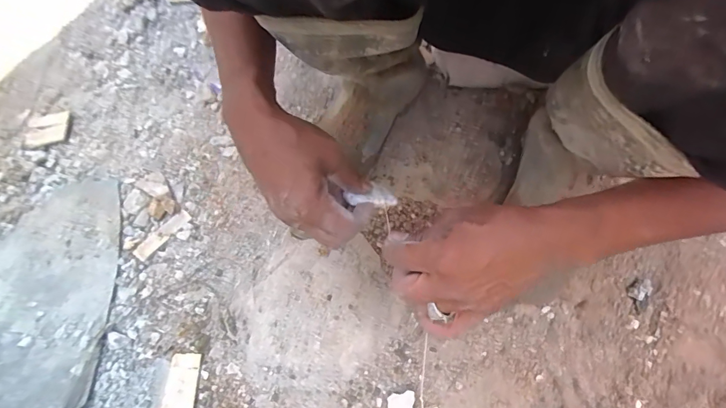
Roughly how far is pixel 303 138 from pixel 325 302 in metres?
0.223

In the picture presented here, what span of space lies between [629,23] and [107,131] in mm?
714

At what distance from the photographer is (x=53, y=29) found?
99.2 centimetres

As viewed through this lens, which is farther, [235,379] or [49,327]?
[49,327]

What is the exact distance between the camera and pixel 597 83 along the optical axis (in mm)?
233

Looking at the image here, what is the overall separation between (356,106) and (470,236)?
0.877 ft

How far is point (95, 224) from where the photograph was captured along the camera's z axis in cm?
58.2

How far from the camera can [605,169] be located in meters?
0.316

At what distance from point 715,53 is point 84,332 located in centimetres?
64.6

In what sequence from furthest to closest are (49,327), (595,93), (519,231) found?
1. (49,327)
2. (519,231)
3. (595,93)

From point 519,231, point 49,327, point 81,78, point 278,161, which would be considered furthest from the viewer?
point 81,78

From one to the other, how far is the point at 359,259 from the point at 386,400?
157 millimetres

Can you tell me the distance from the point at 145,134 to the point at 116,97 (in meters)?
0.093

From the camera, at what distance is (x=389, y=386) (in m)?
0.426

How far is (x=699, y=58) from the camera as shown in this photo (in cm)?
15.2

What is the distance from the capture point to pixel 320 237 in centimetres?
34.0

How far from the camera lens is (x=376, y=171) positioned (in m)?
0.528

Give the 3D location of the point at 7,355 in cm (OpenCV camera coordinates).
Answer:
(-43.0, 18.4, 49.9)

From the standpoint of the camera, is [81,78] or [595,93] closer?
[595,93]

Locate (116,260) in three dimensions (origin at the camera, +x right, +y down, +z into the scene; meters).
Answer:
(-0.338, 0.078, 0.560)

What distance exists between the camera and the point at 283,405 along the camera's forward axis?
43.0 centimetres

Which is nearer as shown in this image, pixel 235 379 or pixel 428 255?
pixel 428 255

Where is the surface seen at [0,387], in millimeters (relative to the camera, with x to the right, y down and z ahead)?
(-420, 213, 479)
